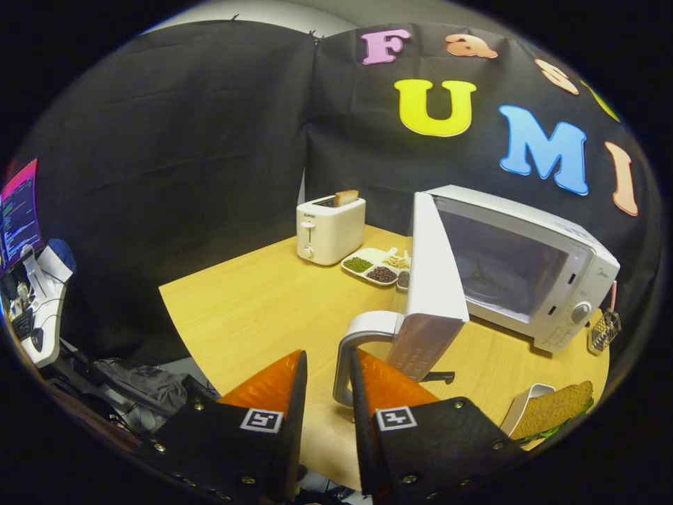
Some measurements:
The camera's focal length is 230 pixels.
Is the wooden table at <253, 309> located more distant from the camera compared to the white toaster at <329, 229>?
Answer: No
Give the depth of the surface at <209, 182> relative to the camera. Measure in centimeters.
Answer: Approximately 78.6 cm
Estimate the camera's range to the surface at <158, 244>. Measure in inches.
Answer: Approximately 28.1 in
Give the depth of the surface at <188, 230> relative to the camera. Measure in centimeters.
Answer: Approximately 79.7 cm
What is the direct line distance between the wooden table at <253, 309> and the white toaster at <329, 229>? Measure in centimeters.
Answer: Approximately 28.5 cm
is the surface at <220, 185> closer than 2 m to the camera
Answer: Yes
